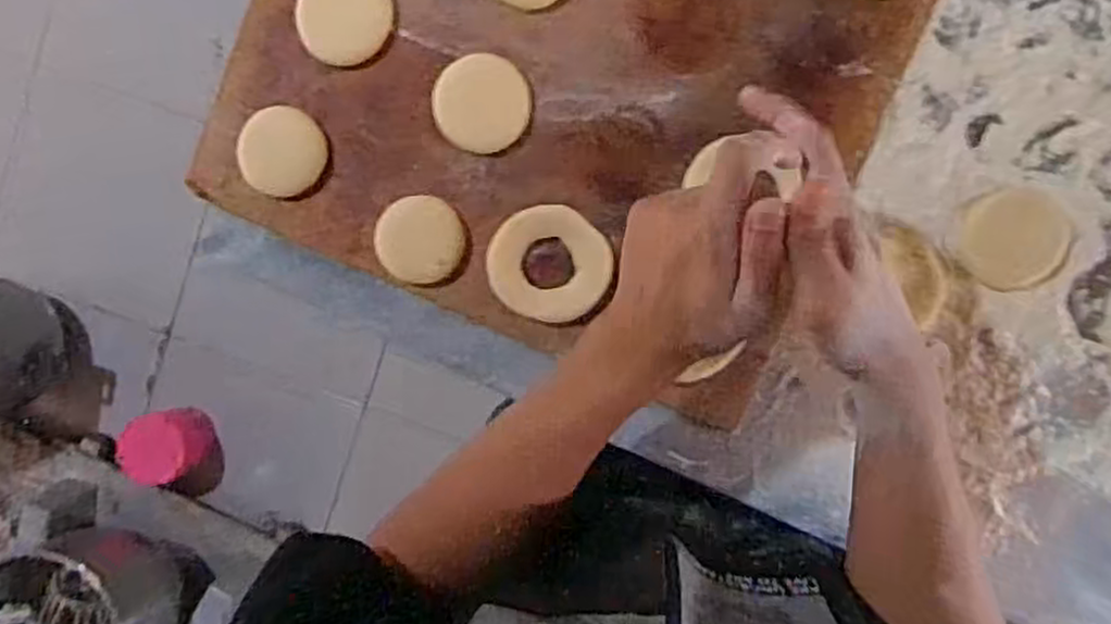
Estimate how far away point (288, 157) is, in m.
0.580
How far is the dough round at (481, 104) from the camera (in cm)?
57.3
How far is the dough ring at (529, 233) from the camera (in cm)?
56.8
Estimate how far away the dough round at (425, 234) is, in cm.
57.8
